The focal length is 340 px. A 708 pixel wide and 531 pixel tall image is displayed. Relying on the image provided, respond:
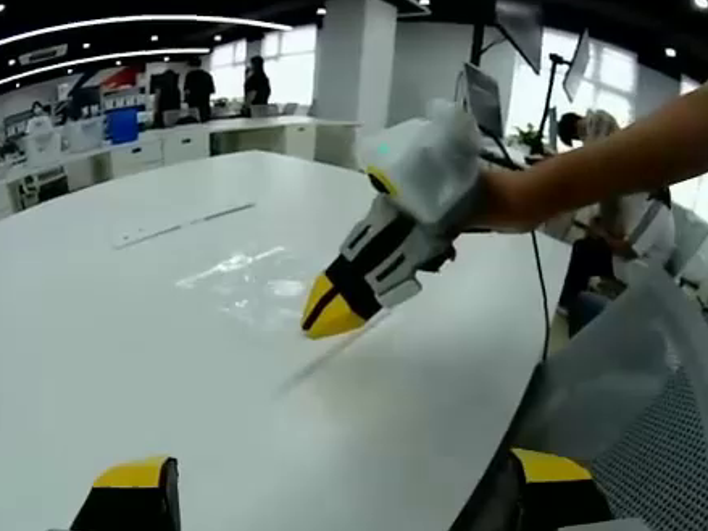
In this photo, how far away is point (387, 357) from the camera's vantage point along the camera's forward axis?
1.046 feet

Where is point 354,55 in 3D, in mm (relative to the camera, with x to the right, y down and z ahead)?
(39, -3000, 4218)

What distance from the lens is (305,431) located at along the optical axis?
233 millimetres

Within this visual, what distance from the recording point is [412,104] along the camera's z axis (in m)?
4.854

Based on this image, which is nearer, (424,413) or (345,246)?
(424,413)

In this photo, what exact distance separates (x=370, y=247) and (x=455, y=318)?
0.543 feet

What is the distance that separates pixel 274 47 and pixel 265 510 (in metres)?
6.983

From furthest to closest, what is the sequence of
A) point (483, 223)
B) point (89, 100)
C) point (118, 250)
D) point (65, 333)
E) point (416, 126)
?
point (89, 100), point (118, 250), point (65, 333), point (483, 223), point (416, 126)

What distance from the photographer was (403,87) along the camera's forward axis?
4836 millimetres

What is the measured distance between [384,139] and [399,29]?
5784mm

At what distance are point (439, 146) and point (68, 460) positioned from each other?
350 millimetres

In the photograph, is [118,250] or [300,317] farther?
[118,250]

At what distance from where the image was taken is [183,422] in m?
0.221

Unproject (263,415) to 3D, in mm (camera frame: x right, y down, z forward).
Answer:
(-70, 115, 240)

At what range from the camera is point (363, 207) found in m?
0.730

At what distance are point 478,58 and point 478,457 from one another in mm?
1098

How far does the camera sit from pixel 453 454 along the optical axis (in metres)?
0.223

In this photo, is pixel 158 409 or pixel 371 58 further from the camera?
pixel 371 58

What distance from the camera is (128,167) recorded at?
79.77 inches

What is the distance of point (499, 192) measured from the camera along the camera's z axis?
23.9 centimetres

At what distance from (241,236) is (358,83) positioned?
454.8 cm

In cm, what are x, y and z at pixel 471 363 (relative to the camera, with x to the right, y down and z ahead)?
(12.0, 9.6, 32.0)

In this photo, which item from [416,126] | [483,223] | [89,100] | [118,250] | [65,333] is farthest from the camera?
[89,100]
